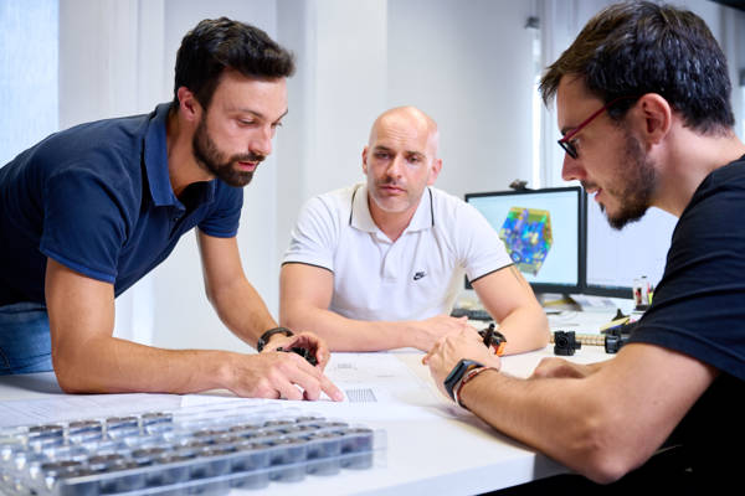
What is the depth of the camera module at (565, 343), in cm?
168.0
